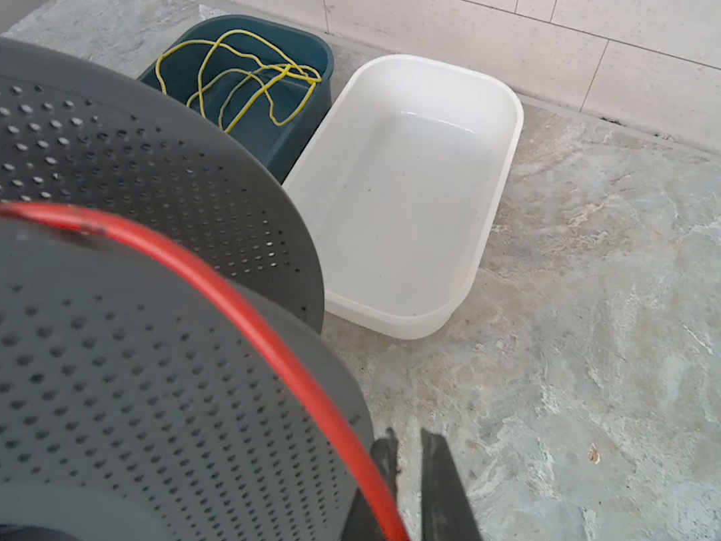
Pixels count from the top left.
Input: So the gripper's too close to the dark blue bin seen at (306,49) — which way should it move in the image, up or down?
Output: Down
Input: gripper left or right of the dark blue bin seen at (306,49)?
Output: Right
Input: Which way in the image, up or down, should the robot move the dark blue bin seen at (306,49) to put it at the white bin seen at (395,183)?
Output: Down
